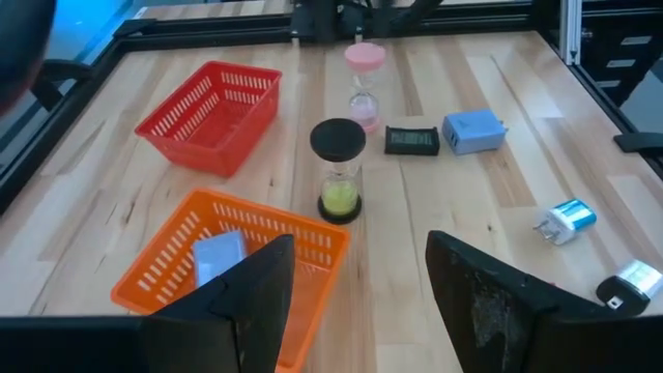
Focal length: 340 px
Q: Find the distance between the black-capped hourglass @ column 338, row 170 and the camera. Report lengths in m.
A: 0.298 meters.
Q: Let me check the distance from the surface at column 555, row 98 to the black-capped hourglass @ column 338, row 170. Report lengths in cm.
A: 35.3 centimeters.
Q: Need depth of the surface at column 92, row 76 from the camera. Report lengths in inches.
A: 20.5 inches.
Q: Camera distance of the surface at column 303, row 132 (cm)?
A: 43.5 centimeters.
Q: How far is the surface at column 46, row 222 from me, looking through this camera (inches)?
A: 14.3 inches.
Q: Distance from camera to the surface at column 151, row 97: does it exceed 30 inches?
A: No.
